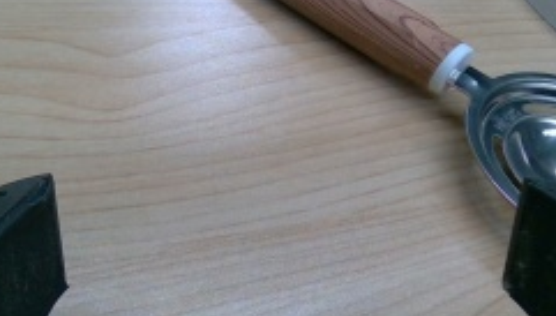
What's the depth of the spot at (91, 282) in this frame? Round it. ~4 in
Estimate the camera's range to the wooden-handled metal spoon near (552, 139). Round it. ~6 in
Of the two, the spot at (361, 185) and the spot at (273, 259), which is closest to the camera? the spot at (273, 259)
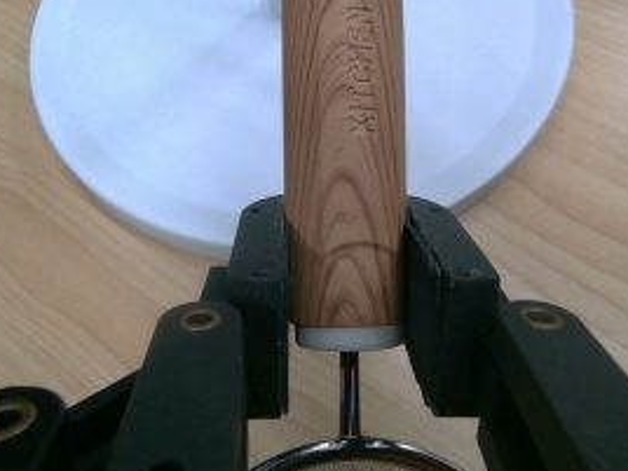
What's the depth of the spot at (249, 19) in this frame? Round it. ~8 in
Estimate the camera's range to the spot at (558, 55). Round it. ~7 in
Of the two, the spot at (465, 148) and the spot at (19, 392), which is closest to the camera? the spot at (19, 392)
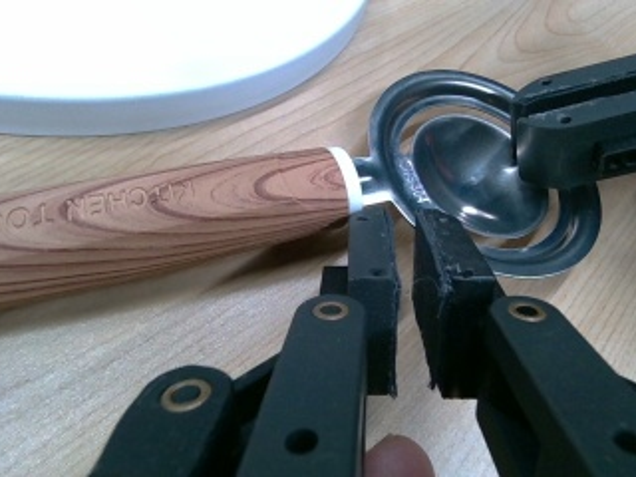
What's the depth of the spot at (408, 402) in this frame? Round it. ~4 in
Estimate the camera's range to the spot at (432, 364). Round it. ~3 in
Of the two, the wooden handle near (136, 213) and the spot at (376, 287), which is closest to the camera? the spot at (376, 287)
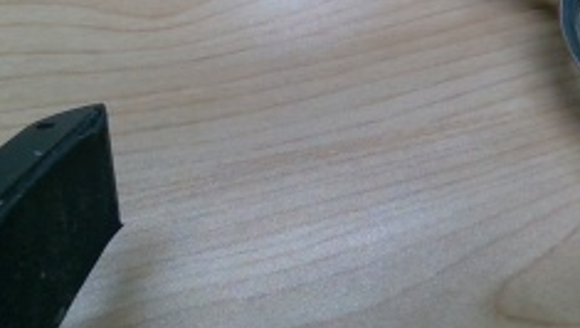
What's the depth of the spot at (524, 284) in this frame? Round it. ~4 in
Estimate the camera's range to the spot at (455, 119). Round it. ~5 in
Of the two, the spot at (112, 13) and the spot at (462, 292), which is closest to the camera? the spot at (462, 292)
